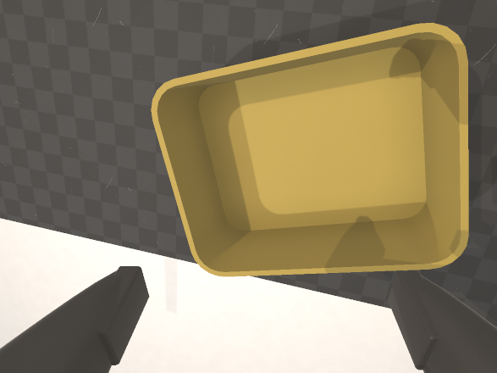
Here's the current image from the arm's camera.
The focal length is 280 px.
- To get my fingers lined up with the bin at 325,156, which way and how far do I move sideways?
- right 5.4 centimeters
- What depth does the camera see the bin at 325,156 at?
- 28.5 centimeters
